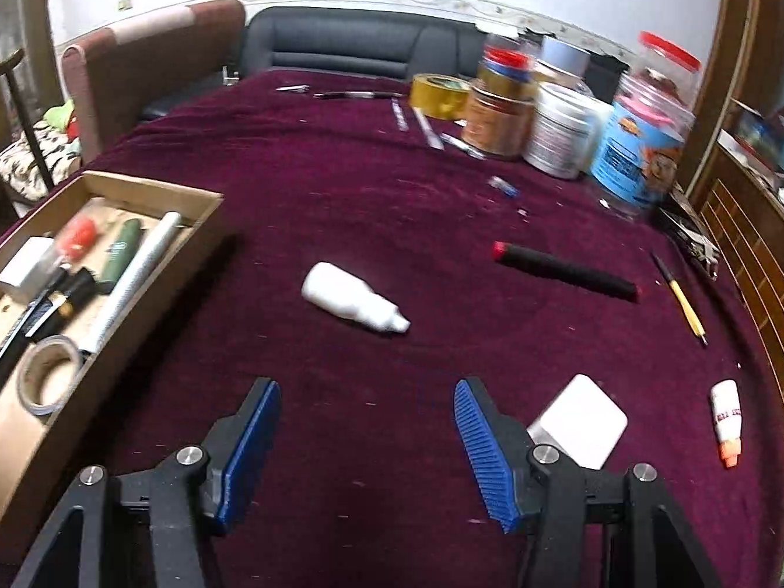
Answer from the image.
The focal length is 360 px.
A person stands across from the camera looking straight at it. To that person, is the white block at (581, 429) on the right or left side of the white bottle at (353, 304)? left
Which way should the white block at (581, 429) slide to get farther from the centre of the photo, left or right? right
